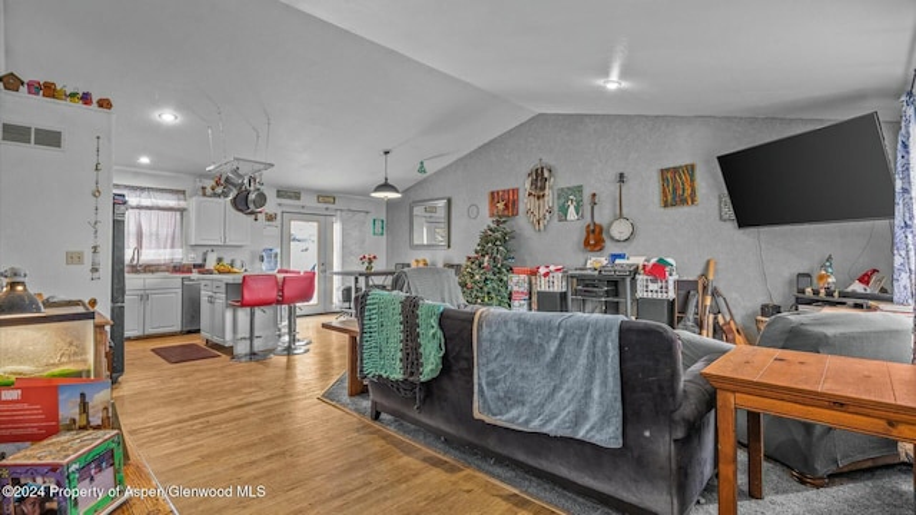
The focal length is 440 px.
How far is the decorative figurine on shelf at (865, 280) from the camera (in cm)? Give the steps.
Opposite edges: (855, 292), (878, 269)
True size: about 29.1 cm
Size in the image = sqrt((878 - 855)^2 + (292 - 269)^2) = 33 px
Depth = focal length * true size / size in the image = 440 * 29.1 / 33 = 388.0 cm
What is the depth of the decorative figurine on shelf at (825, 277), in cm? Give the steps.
Opposite edges: (827, 255), (831, 293)
True size: about 35.8 cm
Size in the image = sqrt((831 - 827)^2 + (293 - 255)^2) = 38 px
Depth = focal length * true size / size in the image = 440 * 35.8 / 38 = 414.5 cm
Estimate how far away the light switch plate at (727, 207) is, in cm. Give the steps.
Opposite edges: (724, 193), (727, 222)
True size: about 32.9 cm
Size in the image = sqrt((727 - 724)^2 + (222 - 193)^2) = 29 px
Depth = focal length * true size / size in the image = 440 * 32.9 / 29 = 499.2 cm
